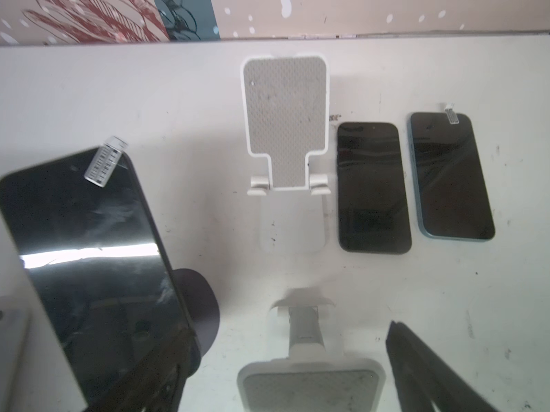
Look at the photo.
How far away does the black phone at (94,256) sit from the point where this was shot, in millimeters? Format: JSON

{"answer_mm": 146}

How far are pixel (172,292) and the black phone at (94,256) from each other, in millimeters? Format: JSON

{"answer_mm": 49}

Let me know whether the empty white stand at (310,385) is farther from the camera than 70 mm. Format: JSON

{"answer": true}

